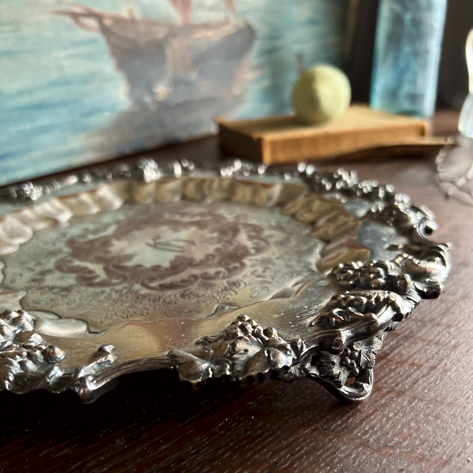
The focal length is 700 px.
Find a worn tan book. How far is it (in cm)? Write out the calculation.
Location: (326, 137)
Endpoints: (220, 141), (441, 139)
Apparent size = √((441 - 220)² + (141 - 139)²) = 221 px
Physical size ≈ 19.0 cm
Distance from the camera = focal length × physical size / apparent size = 700 × 19.0 / 221 = 60.2 cm
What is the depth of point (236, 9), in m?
0.657
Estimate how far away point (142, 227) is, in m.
0.466
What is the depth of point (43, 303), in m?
0.394
